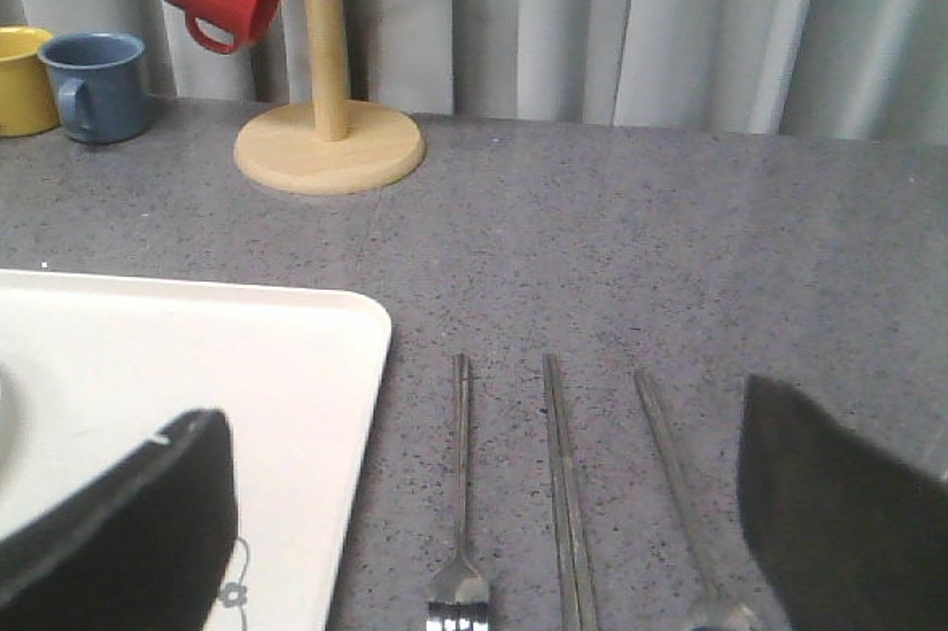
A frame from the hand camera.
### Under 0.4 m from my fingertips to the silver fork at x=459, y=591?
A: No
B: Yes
B

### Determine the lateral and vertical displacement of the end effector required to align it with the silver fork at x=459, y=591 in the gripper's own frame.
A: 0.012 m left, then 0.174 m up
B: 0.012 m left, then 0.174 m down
B

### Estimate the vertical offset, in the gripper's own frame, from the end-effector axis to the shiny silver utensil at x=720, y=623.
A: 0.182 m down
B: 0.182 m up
A

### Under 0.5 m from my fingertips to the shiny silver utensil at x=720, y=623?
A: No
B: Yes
B

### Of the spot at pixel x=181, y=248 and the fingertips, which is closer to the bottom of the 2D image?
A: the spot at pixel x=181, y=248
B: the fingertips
B

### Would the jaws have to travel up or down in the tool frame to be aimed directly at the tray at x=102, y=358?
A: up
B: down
B

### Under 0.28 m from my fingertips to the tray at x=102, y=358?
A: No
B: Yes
A

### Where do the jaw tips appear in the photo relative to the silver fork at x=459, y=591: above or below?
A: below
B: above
B

